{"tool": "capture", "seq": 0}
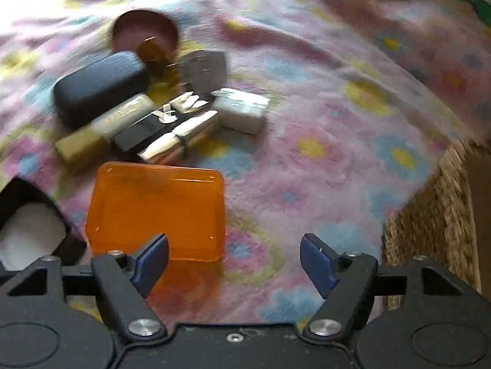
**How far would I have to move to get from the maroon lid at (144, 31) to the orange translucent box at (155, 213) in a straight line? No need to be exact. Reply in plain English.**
Roughly 21 centimeters in a straight line.

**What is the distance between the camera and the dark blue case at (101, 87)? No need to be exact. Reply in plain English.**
23 centimeters from the camera.

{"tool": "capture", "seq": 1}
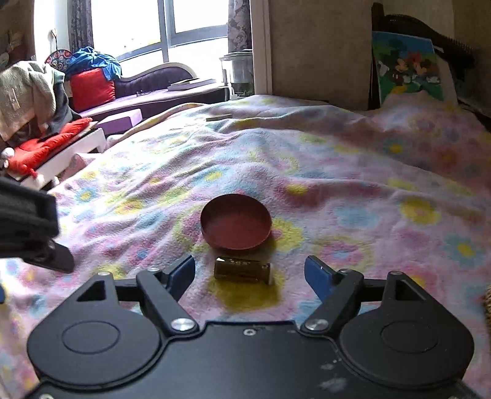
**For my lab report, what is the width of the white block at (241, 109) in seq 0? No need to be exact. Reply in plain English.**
Around 4 centimeters, I'd say.

